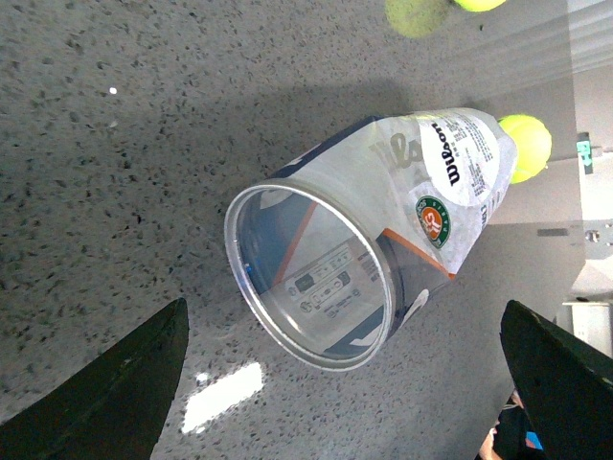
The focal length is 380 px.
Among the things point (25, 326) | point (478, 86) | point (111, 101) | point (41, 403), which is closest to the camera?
point (41, 403)

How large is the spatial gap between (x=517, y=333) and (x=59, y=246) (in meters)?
0.133

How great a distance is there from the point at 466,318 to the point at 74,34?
372mm

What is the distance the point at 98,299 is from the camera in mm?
126

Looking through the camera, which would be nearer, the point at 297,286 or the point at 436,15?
the point at 297,286

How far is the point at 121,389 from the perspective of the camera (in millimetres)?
70

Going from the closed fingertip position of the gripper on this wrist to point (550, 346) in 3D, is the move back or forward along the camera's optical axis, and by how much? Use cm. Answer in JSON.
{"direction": "back", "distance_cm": 2.0}

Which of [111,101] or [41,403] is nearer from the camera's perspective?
[41,403]

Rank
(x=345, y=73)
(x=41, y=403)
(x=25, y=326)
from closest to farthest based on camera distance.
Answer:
(x=41, y=403) → (x=25, y=326) → (x=345, y=73)

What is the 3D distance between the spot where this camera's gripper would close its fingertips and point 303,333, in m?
0.075

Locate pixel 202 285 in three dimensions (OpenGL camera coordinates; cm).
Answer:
(-4.2, -2.0, -15.6)

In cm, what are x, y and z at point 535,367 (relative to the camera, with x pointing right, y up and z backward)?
(5.2, -3.0, -8.6)

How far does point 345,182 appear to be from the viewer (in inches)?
5.22

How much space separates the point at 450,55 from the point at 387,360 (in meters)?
0.295

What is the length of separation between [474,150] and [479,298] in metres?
0.240

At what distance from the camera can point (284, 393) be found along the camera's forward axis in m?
0.188

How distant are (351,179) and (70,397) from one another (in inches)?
4.00

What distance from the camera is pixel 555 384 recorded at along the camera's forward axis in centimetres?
8.1

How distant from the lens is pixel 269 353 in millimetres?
182

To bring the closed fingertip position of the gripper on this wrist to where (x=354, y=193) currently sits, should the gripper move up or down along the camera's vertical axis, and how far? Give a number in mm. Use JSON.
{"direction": "up", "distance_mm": 36}

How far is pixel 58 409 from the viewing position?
0.063 meters

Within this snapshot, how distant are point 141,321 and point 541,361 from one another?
12.3 cm

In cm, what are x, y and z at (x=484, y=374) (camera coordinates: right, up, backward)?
(18.9, -14.7, -40.3)

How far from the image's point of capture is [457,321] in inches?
13.98

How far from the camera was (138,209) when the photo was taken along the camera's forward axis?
13.8cm

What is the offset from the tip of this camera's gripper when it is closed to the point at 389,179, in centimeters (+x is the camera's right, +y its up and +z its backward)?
(2.4, 4.3, -4.8)
